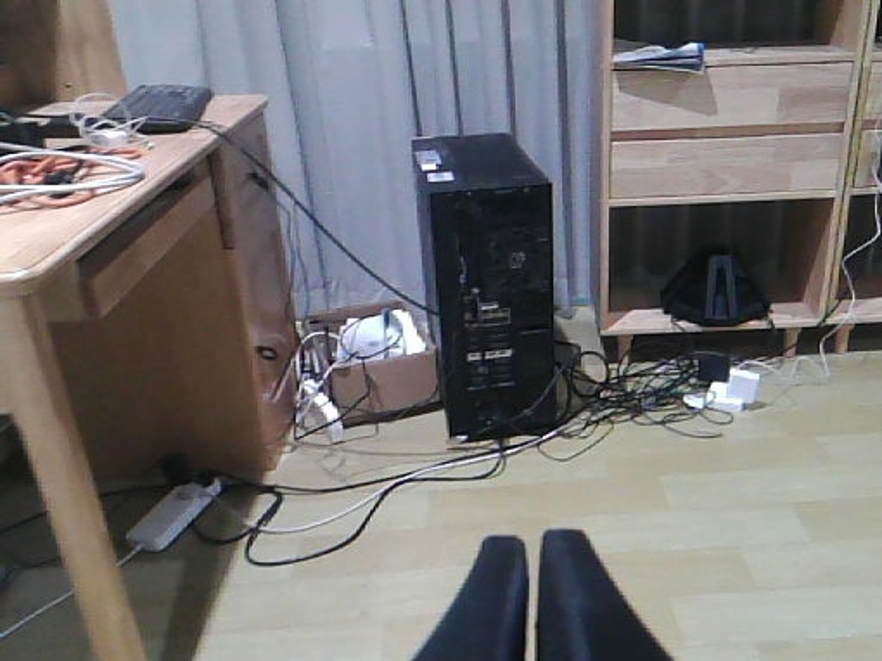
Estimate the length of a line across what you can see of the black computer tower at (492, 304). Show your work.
True size ≈ 73.0 cm
Endpoints: (479, 135), (503, 437)
Size in pixels = √((503 - 479)² + (437 - 135)²) = 303 px
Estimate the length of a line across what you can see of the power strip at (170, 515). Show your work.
True size ≈ 16.9 cm
Endpoints: (140, 547), (201, 485)
Size in pixels = √((201 - 140)² + (547 - 485)²) = 87 px
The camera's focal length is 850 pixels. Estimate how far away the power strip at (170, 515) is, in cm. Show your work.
Depth = focal length · true size / size in pixels = 850 · 16.9 / 87 = 165.1 cm
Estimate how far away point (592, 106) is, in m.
2.211
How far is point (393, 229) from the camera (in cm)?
243.0
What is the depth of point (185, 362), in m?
1.722
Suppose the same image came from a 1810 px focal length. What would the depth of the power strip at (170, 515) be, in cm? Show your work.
Depth = focal length · true size / size in pixels = 1810 · 16.9 / 87 = 351.6 cm
